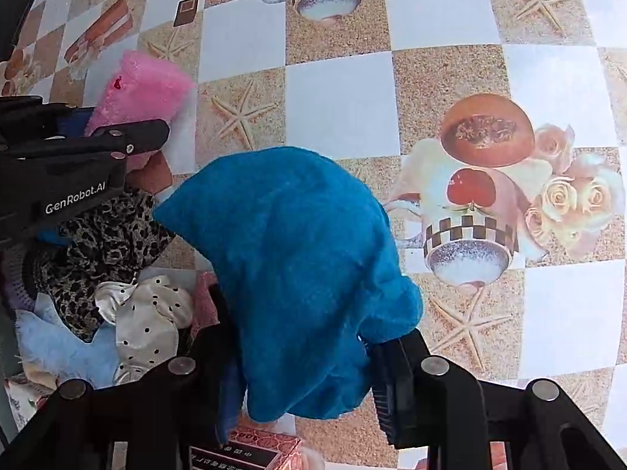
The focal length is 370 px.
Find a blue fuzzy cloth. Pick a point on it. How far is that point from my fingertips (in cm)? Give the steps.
Where the fingertips would meet: at (312, 302), depth: about 12.9 cm
Blue fuzzy cloth: at (300, 271), depth: about 8.4 cm
Ahead = object depth - fingertip depth = 8.4 - 12.9 = -4.5 cm
Right of the fingertips: about -0.3 cm
Down from the fingertips: about -2.0 cm
Total distance = sqrt(ahead^2 + right^2 + down^2) = sqrt((-4.5)^2 + (-0.3)^2 + (-2.0)^2) = 4.9 cm
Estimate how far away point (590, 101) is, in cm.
16.2
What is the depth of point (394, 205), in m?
0.196
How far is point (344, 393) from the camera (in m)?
0.088
